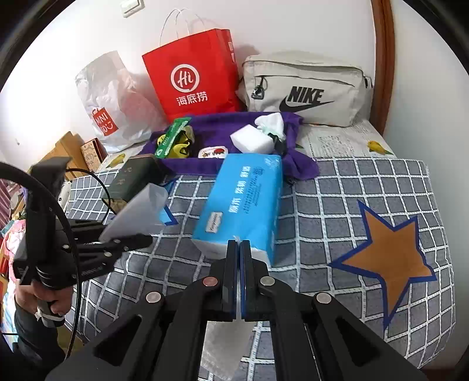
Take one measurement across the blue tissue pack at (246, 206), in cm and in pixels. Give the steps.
Real span ≈ 9.1 cm
Opposite edges: (205, 202), (278, 210)
Apparent span = √((278 - 205)² + (210 - 202)²) = 73 px
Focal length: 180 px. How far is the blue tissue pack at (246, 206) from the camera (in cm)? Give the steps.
Distance = focal length × real span / apparent span = 180 × 9.1 / 73 = 22.4 cm
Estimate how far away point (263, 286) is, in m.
0.075
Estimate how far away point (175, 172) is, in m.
0.359
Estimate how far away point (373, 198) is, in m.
0.244
